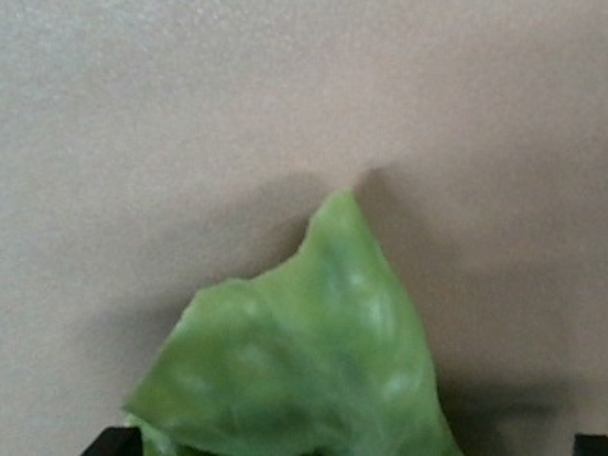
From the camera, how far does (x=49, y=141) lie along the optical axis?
0.141m

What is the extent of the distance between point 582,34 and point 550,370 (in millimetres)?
69

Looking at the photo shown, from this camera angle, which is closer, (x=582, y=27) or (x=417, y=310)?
(x=582, y=27)

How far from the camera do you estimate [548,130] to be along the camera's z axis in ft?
0.400

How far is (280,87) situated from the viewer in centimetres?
12.7

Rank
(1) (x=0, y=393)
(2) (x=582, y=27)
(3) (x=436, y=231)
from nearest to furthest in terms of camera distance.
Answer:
(2) (x=582, y=27) → (3) (x=436, y=231) → (1) (x=0, y=393)

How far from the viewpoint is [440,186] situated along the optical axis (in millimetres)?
131

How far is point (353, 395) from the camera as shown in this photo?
133 mm

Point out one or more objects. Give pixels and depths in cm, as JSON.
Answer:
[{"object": "lettuce", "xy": [306, 447], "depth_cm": 14.6}]

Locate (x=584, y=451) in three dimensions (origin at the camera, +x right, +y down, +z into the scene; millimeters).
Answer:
(54, 43, 137)

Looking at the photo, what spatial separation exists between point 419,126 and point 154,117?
0.156 ft

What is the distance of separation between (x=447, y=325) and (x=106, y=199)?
0.071 m

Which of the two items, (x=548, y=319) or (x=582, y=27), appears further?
(x=548, y=319)

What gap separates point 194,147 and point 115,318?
4.4cm

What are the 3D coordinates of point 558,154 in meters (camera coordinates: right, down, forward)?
(0.045, -0.013, 0.124)

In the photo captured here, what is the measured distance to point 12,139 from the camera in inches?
5.59

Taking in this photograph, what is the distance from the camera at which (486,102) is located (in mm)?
122

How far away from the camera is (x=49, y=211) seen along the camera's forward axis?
0.148m
